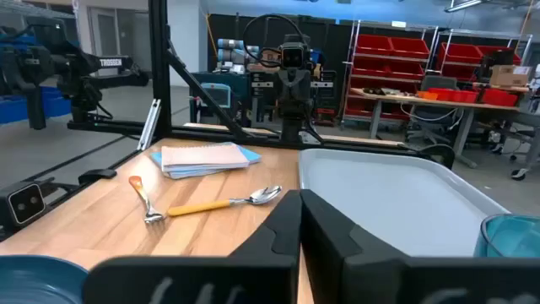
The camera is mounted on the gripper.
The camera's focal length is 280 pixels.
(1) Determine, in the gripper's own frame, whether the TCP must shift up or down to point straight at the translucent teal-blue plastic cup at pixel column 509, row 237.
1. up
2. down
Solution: 2
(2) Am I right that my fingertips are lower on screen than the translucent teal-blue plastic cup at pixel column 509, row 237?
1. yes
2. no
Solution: 2
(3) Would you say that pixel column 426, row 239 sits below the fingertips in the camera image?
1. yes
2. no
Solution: 1
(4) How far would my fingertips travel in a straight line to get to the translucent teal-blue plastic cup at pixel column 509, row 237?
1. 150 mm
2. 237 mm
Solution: 1
